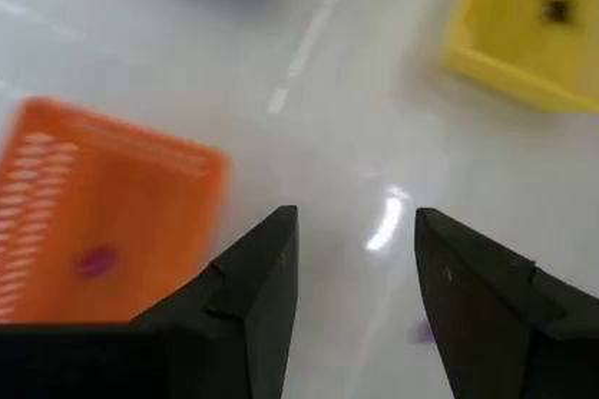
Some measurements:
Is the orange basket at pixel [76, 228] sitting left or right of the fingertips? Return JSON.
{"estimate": "left"}
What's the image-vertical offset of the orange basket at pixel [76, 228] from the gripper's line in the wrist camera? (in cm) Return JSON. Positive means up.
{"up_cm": -8.8}
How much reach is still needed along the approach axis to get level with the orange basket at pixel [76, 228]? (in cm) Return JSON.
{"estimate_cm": 15.0}
